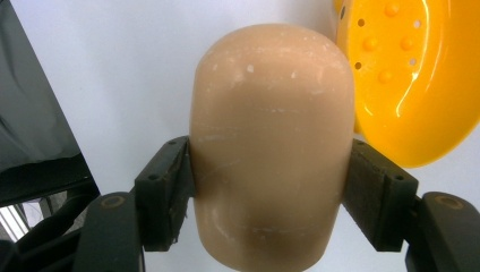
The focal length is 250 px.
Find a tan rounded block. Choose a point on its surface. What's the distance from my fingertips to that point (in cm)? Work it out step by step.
Where the fingertips would meet: pixel (259, 150), depth ≈ 11.2 cm
Tan rounded block: pixel (272, 141), depth ≈ 7.2 cm
Ahead = object depth − fingertip depth = 7.2 − 11.2 = -4.0 cm
Right of the fingertips ≈ 0.1 cm
Down from the fingertips ≈ -0.5 cm
Straight-line distance = √(ahead² + right² + down²) = √((-4.0)² + 0.1² + (-0.5)²) = 4.0 cm
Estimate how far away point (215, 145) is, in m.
0.08
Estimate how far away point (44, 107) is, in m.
0.24
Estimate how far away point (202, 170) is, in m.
0.08
